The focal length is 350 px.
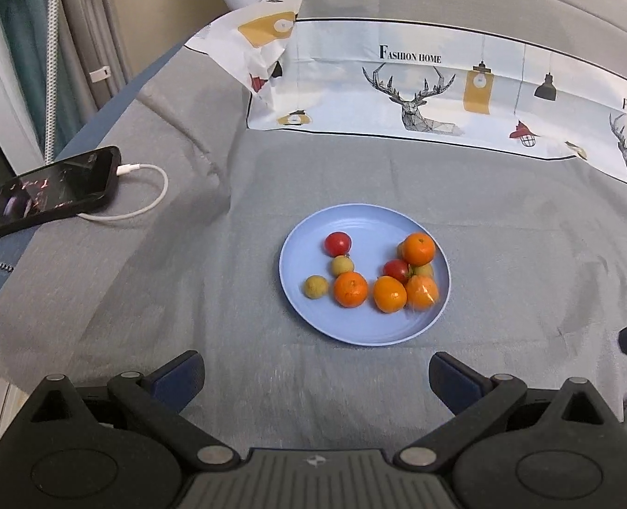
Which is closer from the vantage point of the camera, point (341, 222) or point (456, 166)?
point (341, 222)

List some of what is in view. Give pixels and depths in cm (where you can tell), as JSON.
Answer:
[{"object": "black phone", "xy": [52, 189], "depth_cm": 25.3}, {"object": "light blue plate", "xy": [310, 320], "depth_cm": 34.4}, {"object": "white charging cable", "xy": [129, 169]}]

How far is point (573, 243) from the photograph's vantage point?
435 millimetres

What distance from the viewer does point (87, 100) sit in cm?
67.7

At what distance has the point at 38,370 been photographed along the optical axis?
185 mm

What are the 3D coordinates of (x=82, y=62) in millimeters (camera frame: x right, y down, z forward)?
(-567, -481, 612)

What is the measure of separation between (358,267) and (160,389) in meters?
0.32

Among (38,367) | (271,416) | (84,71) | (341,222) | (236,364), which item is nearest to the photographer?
(38,367)

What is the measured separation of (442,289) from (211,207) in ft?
0.94

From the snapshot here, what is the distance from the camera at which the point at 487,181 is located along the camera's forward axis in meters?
0.52

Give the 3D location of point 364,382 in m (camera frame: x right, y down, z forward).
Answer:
(0.051, 0.126, 0.324)

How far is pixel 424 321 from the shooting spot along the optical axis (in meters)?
0.35

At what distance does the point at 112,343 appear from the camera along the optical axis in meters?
0.23

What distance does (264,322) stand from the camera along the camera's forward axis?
1.195 ft

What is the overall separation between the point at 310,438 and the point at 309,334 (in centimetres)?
10.8

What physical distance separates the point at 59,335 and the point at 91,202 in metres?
0.11

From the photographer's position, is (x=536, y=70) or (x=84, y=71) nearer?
(x=536, y=70)

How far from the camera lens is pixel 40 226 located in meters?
0.24
